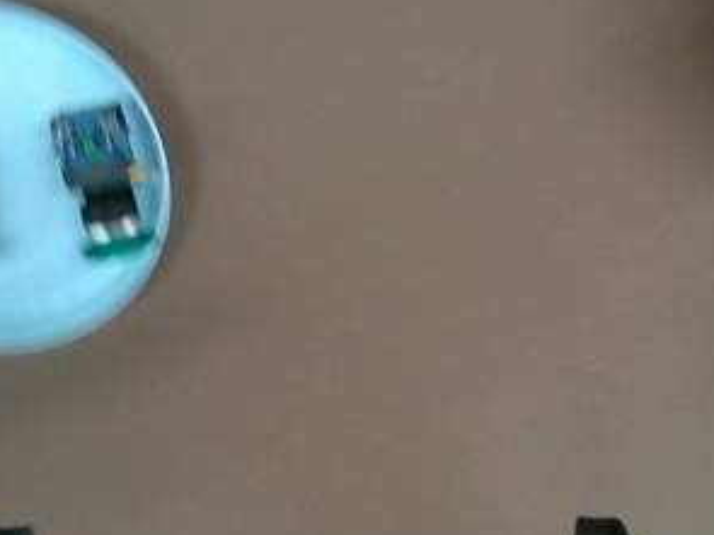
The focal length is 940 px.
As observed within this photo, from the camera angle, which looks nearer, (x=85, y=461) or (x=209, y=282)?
(x=209, y=282)

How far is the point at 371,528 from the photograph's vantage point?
0.606 metres

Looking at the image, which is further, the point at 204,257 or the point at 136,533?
the point at 136,533

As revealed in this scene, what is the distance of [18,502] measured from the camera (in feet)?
1.877

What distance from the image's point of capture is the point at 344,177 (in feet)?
1.682

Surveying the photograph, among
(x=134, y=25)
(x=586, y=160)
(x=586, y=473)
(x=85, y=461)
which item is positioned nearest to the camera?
(x=134, y=25)

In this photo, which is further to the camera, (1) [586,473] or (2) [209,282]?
(1) [586,473]

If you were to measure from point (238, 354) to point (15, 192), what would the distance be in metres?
0.153

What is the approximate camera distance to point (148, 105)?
1.595ft

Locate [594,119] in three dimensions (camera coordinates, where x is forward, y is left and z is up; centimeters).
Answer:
(51.4, -13.2, 8.2)

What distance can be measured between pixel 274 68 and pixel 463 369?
212mm

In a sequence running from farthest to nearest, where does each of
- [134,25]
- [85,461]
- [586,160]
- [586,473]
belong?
[586,473] > [85,461] > [586,160] > [134,25]

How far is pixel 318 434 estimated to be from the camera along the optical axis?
1.887ft

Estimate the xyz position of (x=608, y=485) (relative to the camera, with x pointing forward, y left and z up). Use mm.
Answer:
(612, -162, -139)

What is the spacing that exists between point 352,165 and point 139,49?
128 millimetres

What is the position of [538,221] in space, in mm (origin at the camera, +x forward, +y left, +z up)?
(534, -104, 27)

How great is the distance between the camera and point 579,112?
1.677 feet

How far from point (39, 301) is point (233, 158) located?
0.436 feet

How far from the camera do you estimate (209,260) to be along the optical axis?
1.718 feet

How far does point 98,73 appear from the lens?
46.9 centimetres

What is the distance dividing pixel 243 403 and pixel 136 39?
219 mm

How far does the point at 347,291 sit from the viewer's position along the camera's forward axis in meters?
0.540

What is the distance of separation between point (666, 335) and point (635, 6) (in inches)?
7.97
